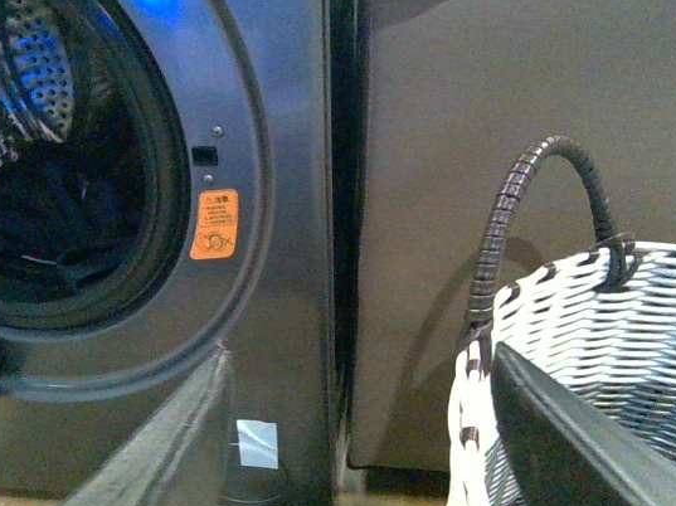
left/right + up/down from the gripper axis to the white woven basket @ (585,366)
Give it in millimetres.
193mm right and 188mm down.
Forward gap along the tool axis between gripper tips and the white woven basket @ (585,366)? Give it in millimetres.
194mm.
